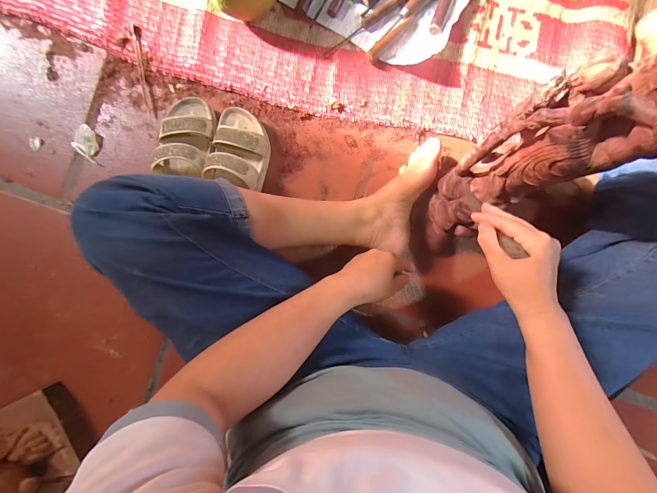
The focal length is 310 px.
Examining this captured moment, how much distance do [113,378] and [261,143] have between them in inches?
19.94

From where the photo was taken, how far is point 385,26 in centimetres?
55.2

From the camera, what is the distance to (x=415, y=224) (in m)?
0.549

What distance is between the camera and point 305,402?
0.314 m

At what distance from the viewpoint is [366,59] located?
0.558 metres

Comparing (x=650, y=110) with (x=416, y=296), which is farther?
(x=416, y=296)

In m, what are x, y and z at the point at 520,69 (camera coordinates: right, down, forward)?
(0.337, -0.312, 0.551)

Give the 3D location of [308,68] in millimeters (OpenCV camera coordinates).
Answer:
(-35, -318, 559)

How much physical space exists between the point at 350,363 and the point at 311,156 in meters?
0.366

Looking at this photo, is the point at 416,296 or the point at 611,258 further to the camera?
the point at 416,296

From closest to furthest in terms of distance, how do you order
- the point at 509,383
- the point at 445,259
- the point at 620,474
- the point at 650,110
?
the point at 650,110, the point at 620,474, the point at 509,383, the point at 445,259

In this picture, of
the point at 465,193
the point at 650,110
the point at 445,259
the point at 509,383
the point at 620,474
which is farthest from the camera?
the point at 445,259

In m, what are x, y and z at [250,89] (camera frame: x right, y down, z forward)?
(-0.139, -0.281, 0.560)

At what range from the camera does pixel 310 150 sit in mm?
566

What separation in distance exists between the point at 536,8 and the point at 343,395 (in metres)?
0.705

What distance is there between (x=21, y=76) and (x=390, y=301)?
76.9 centimetres

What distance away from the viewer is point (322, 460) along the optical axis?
0.628ft

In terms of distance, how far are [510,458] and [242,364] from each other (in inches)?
10.55

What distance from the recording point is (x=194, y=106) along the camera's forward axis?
1.762 ft

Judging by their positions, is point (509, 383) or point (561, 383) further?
point (509, 383)

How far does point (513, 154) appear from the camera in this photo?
360 millimetres

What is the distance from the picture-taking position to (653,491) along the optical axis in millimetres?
259

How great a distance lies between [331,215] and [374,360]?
0.218m
